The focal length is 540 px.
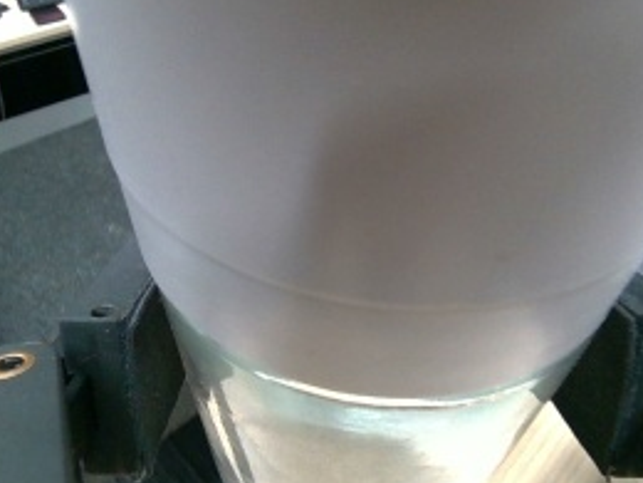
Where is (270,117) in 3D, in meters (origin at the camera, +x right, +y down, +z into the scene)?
(-0.004, -0.010, 0.043)

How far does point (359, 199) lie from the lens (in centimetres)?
4.7

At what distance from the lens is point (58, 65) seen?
1628 mm

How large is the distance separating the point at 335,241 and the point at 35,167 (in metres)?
0.261

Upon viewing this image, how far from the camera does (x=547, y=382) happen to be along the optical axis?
0.076 metres

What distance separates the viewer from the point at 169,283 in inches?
2.71

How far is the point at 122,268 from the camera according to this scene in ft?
0.281

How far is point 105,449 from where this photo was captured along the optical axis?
76 mm

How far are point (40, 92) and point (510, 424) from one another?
1890 mm

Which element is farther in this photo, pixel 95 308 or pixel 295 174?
pixel 95 308

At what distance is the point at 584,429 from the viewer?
8.6cm

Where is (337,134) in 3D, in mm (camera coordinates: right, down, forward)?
(1, -8, 43)

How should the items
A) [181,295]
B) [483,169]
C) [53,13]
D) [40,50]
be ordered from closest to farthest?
1. [483,169]
2. [181,295]
3. [53,13]
4. [40,50]

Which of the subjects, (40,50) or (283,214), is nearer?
(283,214)

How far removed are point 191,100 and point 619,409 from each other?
7.2 centimetres

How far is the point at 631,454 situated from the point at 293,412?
5.0cm

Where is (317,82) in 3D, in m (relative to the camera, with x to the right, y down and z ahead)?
(0.000, -0.012, 0.040)

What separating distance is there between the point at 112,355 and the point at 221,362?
0.015m

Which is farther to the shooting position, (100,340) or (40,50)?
(40,50)

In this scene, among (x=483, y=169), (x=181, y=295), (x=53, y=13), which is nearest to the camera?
(x=483, y=169)

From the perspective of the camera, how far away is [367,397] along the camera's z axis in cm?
6.6

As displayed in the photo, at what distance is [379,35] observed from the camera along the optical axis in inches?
1.47

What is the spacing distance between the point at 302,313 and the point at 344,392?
0.57 inches
